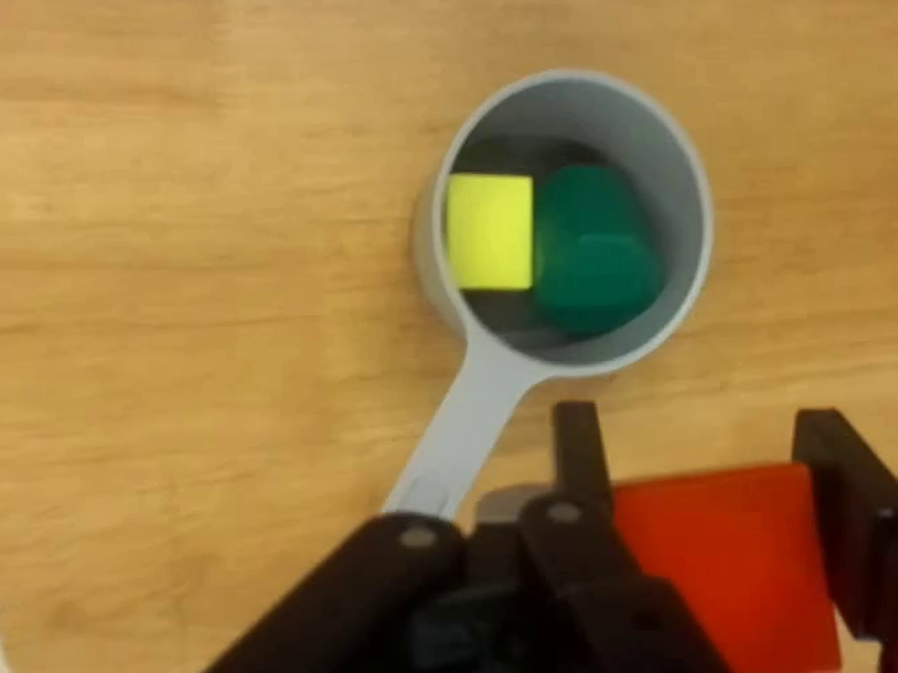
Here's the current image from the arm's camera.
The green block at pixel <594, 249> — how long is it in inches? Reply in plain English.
That's around 2.1 inches.
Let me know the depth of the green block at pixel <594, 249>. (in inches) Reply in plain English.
11.4 inches or so.
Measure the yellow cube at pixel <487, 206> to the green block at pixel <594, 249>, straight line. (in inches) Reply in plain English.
I get 1.4 inches.
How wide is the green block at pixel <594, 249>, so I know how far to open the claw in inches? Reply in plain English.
Looks like 1.4 inches.
